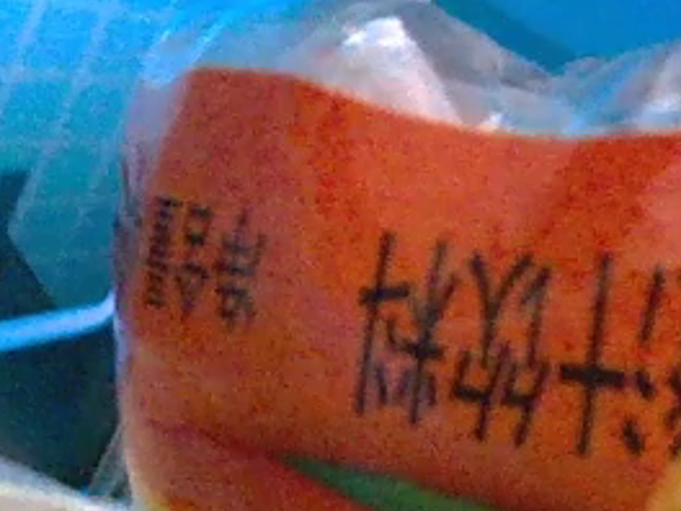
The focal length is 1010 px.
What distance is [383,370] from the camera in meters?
0.051

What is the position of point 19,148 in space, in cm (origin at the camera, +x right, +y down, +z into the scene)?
(-14.3, -4.9, 46.7)

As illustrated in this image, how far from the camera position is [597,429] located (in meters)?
0.046

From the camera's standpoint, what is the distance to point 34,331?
0.562m

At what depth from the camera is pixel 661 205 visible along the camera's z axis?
4.6 cm

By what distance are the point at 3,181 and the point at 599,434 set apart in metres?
0.460

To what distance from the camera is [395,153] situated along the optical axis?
5.1 cm

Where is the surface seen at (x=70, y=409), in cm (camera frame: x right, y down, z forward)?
(-16.1, 9.2, 63.9)

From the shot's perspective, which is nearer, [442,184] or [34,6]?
[442,184]

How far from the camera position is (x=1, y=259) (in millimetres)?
506

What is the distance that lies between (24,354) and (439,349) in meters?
0.549

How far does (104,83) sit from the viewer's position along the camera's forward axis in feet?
1.580

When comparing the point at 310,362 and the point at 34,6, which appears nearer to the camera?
the point at 310,362

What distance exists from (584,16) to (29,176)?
0.295 metres

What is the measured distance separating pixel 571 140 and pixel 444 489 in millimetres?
18

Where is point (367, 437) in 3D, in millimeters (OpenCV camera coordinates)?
(1, 9, 51)

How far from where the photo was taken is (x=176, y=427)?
0.058 m

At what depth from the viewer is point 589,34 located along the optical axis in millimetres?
531

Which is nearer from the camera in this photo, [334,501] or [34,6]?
[334,501]
